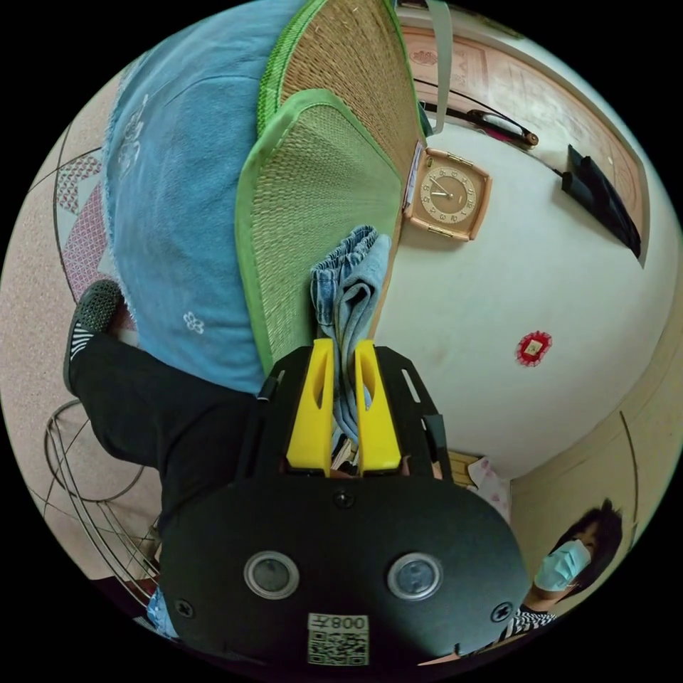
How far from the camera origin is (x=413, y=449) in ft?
0.21

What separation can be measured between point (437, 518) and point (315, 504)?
35 mm

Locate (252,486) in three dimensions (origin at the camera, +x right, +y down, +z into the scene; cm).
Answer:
(-2.8, 4.1, 4.8)

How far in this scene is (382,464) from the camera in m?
0.06

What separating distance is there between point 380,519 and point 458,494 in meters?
0.03

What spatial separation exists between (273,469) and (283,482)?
0.033 ft

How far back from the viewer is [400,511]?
0.143 ft

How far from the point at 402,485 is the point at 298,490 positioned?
3.0 cm

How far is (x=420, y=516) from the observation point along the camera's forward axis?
4.2 cm

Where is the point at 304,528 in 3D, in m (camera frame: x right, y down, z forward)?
(-0.011, 0.047, 0.040)

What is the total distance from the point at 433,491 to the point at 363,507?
0.02m

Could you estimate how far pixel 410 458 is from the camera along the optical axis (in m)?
0.06

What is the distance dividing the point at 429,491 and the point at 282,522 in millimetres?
43

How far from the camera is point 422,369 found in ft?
4.83

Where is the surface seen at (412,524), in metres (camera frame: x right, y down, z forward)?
(0.018, 0.048, 0.040)

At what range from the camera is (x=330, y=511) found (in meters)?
0.04

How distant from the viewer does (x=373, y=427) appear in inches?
2.90

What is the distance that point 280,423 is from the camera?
0.07 metres
